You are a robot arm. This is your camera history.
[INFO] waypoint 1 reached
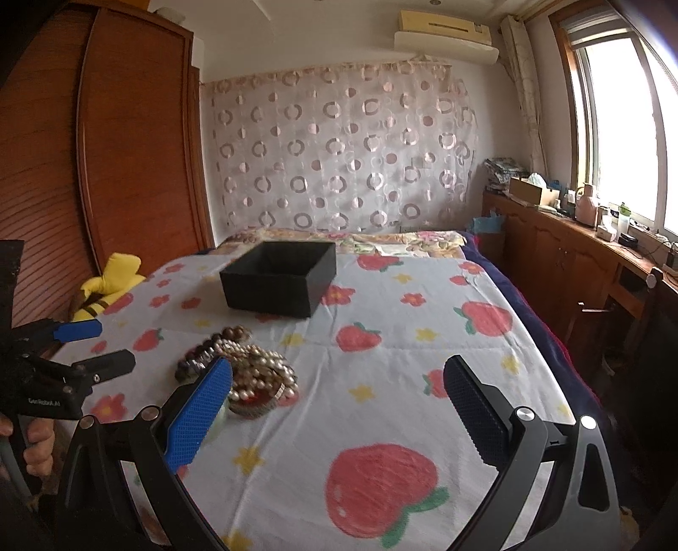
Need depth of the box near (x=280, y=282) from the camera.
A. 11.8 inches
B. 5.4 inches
A.
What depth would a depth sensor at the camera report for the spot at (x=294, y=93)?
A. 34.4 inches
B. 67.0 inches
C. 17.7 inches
B.
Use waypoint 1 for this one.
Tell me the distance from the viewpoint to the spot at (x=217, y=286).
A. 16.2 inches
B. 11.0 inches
A.
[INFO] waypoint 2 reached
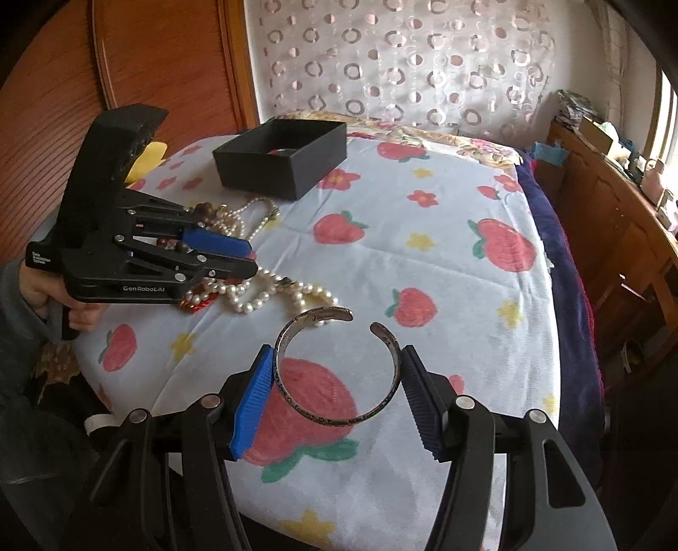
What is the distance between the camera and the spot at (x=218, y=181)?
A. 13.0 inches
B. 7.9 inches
A.
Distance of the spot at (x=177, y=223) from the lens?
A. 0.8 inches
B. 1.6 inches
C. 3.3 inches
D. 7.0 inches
D.
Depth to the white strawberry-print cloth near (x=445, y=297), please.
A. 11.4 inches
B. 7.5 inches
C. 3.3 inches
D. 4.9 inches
B.
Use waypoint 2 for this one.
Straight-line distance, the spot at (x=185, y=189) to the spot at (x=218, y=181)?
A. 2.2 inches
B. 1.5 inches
A.
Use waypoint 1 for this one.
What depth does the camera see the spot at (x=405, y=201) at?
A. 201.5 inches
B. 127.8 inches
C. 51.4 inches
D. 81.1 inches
D.
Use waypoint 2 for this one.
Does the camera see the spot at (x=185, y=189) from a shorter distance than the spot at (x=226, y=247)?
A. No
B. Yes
A.
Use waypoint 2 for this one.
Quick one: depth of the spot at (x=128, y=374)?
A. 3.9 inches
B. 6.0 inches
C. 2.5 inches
B.
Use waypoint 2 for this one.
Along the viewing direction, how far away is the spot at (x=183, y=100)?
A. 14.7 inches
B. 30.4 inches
B.
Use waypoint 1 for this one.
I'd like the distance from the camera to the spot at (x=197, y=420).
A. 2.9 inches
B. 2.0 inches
A.
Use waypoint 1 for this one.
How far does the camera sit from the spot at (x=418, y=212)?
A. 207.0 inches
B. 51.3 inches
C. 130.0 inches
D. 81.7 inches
D.
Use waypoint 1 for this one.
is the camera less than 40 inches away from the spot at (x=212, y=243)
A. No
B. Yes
A.
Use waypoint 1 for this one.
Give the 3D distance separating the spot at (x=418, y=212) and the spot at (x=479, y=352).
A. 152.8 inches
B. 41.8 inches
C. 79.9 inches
C.
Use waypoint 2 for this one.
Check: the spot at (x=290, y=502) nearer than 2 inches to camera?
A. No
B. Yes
A.
